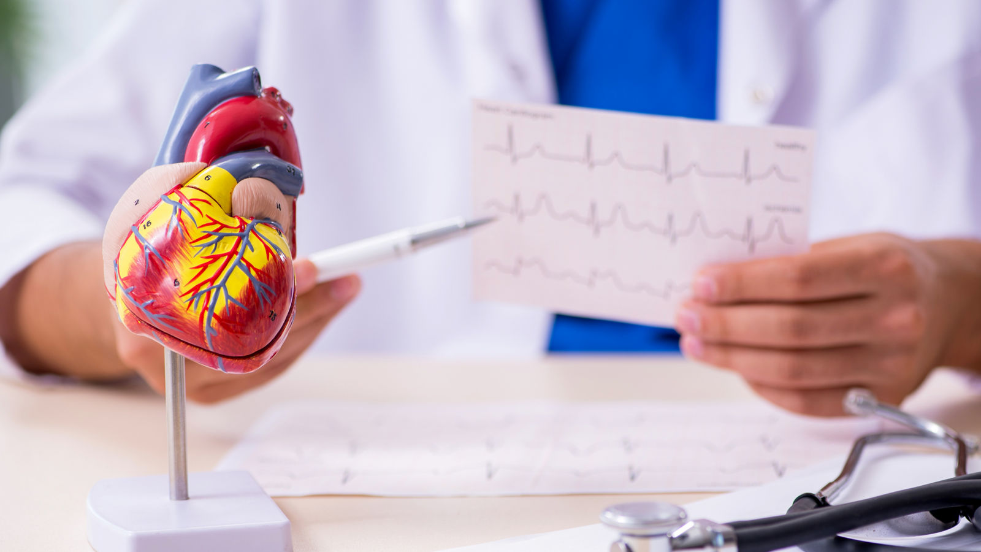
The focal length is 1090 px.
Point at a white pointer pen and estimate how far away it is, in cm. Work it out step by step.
Location: (389, 246)
Edges: (316, 266), (493, 217)
Size in pixels = sqrt((493 - 316)^2 + (266 - 217)^2) = 184 px
Physical size ≈ 10.2 cm
Depth = focal length * physical size / size in pixels = 1090 * 10.2 / 184 = 60.4 cm
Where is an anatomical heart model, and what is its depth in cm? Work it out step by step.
Location: (201, 236)
Edges: (198, 359), (236, 71)
Size in pixels = sqrt((236 - 198)^2 + (359 - 71)^2) = 290 px
Physical size ≈ 12.1 cm
Depth = focal length * physical size / size in pixels = 1090 * 12.1 / 290 = 45.5 cm
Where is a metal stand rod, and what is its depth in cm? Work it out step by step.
Location: (176, 422)
Edges: (170, 349), (179, 499)
Size in pixels = sqrt((179 - 170)^2 + (499 - 349)^2) = 150 px
Physical size ≈ 7.0 cm
Depth = focal length * physical size / size in pixels = 1090 * 7.0 / 150 = 50.9 cm
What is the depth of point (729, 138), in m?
0.67
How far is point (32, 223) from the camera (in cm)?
83.0
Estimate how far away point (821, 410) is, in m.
0.69
